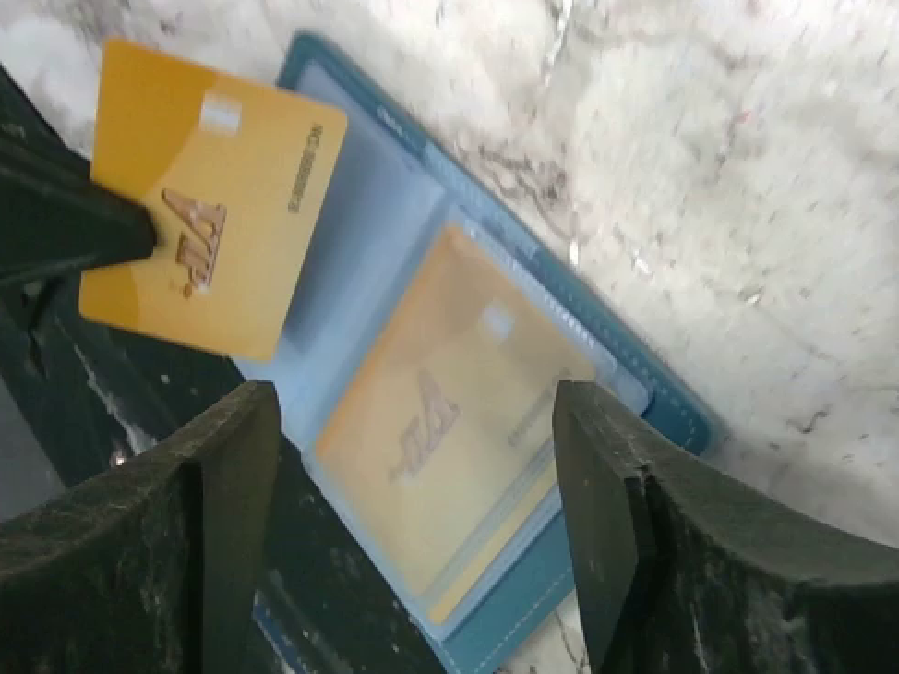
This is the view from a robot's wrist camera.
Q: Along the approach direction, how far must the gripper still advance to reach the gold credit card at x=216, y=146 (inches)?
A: approx. 2.5in
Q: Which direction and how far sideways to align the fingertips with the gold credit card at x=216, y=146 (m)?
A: 0.047m left
